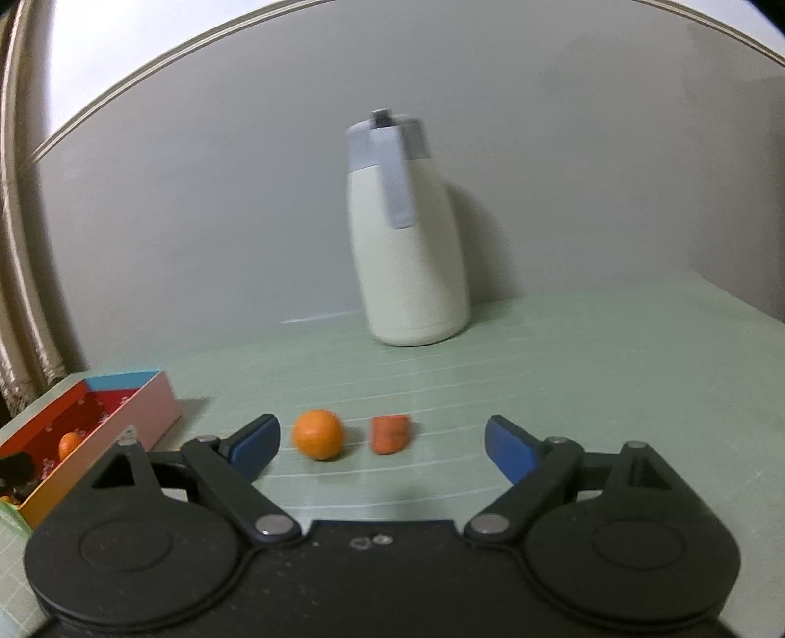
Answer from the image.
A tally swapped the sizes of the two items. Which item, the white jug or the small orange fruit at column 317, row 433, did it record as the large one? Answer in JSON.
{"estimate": "the small orange fruit"}

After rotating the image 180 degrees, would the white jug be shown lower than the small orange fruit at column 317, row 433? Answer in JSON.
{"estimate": "yes"}

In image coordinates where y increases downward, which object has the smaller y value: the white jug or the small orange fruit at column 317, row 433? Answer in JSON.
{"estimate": "the white jug"}

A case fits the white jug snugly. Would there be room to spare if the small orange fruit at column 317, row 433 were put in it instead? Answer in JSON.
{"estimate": "yes"}

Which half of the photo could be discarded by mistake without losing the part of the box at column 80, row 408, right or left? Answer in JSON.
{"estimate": "right"}

